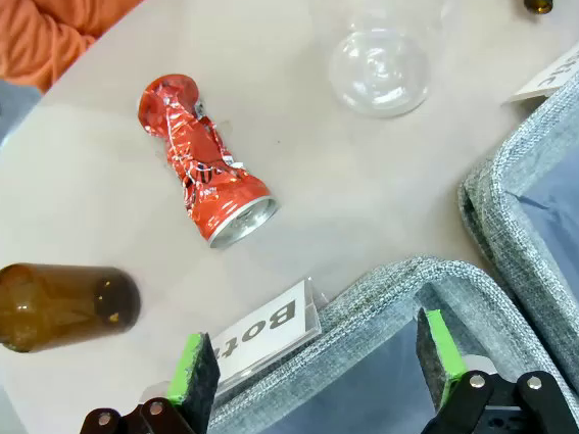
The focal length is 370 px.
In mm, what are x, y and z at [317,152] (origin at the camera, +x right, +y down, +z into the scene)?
(19, -45, 257)

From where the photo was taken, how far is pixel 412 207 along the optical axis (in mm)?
240

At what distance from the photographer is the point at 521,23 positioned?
0.241m

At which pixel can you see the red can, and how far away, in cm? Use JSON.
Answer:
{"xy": [204, 159], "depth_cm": 22.8}

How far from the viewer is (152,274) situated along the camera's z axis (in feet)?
0.883

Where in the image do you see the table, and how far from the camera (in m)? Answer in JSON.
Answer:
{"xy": [85, 208], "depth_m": 0.290}

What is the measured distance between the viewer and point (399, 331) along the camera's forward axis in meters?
0.225

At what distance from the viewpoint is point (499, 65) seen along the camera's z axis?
0.789ft

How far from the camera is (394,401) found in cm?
22.0

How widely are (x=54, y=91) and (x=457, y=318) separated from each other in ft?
1.369

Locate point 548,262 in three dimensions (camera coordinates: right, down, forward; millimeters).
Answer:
(121, 20, 143)

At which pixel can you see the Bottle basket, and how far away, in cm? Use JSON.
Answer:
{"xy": [400, 290], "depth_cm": 16.5}

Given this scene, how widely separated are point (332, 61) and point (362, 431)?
0.883 ft

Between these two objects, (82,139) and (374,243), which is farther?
(82,139)

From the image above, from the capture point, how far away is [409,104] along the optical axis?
25.0 cm

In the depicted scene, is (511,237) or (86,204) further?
(86,204)

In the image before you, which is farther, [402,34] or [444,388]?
[402,34]

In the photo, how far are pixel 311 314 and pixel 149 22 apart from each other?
0.303 m

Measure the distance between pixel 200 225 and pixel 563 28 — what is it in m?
0.343

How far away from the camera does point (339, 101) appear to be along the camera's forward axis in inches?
10.21
